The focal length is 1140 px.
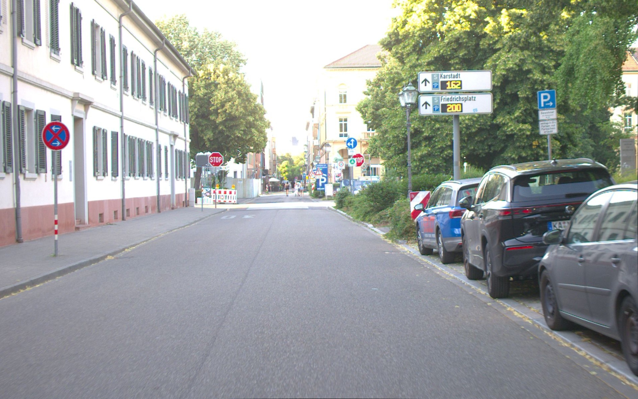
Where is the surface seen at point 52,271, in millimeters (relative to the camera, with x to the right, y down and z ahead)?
(-4353, 1244, 18710)

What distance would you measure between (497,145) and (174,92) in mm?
16762

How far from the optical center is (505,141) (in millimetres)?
57946

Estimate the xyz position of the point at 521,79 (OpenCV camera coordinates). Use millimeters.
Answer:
(10451, -5890, 58207)

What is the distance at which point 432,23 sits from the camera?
59.0 meters

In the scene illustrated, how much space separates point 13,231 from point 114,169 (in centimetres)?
1390

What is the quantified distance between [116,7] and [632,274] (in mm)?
33630

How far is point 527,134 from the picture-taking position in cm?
5656

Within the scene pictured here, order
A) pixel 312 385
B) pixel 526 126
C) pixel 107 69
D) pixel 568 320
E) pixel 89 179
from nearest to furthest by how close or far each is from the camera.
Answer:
pixel 312 385 → pixel 568 320 → pixel 89 179 → pixel 107 69 → pixel 526 126

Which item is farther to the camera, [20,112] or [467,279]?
[20,112]

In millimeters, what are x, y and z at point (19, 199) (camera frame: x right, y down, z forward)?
(-6864, 91, 26238)

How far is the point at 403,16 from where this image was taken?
6177 cm

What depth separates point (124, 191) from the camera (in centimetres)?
4139

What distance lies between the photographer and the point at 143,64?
4666 centimetres

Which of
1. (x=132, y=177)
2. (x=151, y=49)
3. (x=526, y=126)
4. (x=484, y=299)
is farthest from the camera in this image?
(x=526, y=126)

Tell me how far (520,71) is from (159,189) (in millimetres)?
18702

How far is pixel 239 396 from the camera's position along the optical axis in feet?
25.8

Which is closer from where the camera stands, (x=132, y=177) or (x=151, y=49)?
(x=132, y=177)

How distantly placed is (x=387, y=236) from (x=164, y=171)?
2581 cm

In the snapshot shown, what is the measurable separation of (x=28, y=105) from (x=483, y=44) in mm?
35069

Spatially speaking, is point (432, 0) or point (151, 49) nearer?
point (151, 49)

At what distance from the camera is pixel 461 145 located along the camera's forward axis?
5818 cm

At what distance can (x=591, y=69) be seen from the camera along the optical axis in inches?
1214
